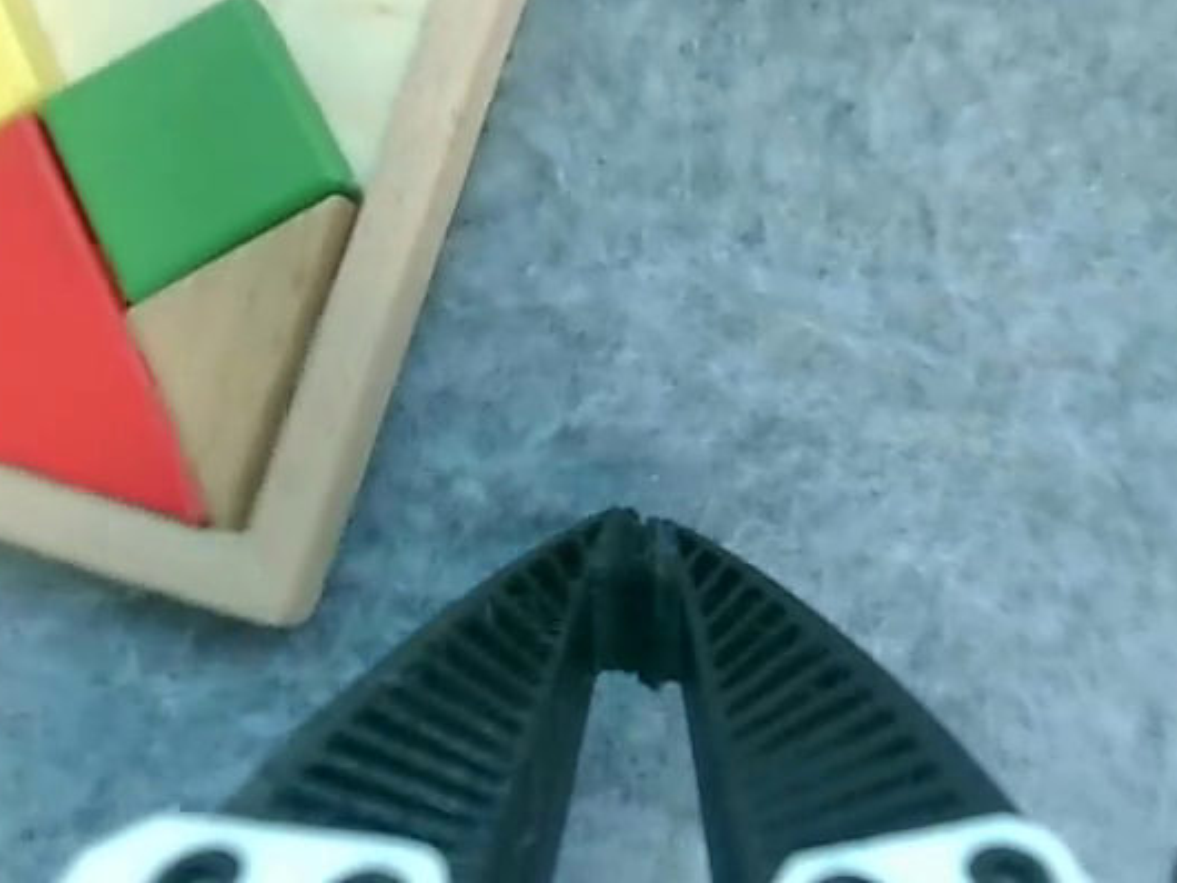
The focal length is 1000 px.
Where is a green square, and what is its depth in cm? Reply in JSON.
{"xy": [196, 140], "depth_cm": 14.2}
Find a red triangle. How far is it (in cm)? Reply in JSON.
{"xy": [63, 400], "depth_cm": 13.8}
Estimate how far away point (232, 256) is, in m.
0.14
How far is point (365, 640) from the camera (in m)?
0.14
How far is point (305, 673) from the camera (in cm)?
13.9
